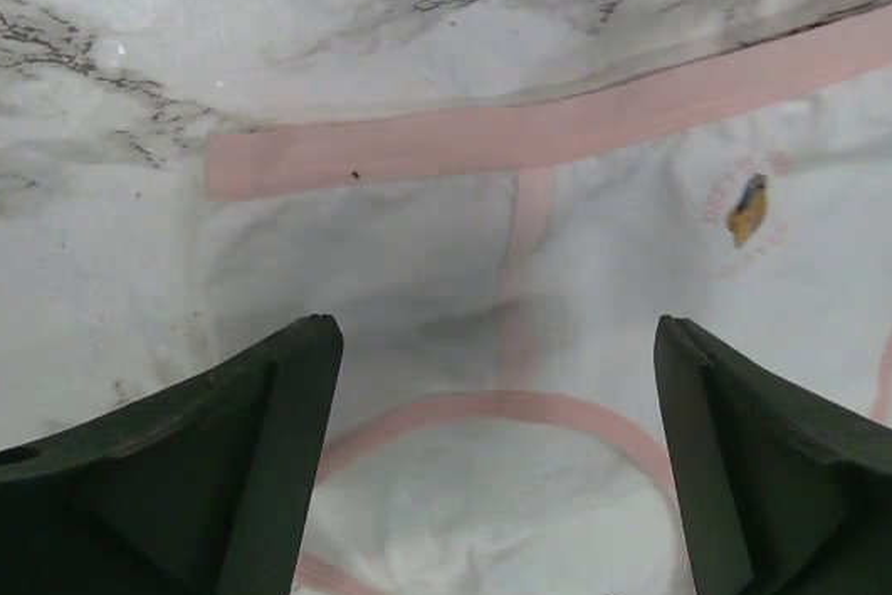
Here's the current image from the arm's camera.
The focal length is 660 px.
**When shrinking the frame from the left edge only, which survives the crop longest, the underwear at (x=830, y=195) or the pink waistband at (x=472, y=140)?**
the underwear

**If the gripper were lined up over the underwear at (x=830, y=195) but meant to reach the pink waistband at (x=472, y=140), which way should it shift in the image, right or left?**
left

